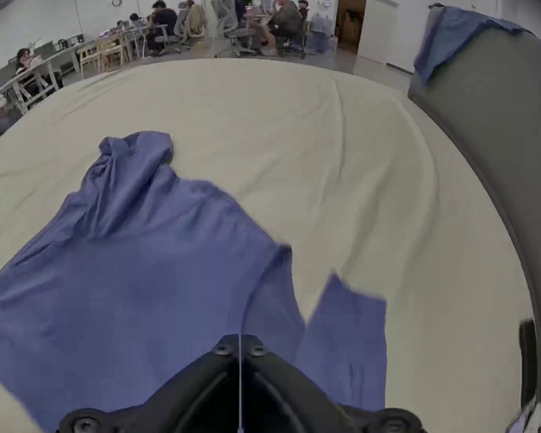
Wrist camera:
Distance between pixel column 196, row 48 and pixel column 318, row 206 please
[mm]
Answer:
The distance separating pixel column 196, row 48 and pixel column 318, row 206 is roughly 5126 mm.
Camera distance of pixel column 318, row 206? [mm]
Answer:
Pixel column 318, row 206 appears at a camera distance of 287 mm.
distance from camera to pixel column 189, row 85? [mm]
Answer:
The distance between the lens and pixel column 189, row 85 is 572 mm.
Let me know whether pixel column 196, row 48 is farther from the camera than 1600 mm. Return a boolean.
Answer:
true
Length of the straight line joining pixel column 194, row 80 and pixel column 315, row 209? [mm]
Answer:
The segment joining pixel column 194, row 80 and pixel column 315, row 209 has a length of 616 mm.
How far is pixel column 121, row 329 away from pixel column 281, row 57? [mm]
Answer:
The straight-line distance between pixel column 121, row 329 and pixel column 281, row 57 is 4220 mm.
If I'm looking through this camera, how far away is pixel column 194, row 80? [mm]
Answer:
The depth of pixel column 194, row 80 is 607 mm.
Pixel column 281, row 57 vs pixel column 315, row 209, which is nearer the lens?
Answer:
Between pixel column 315, row 209 and pixel column 281, row 57, the nearer to the camera turns out to be pixel column 315, row 209.
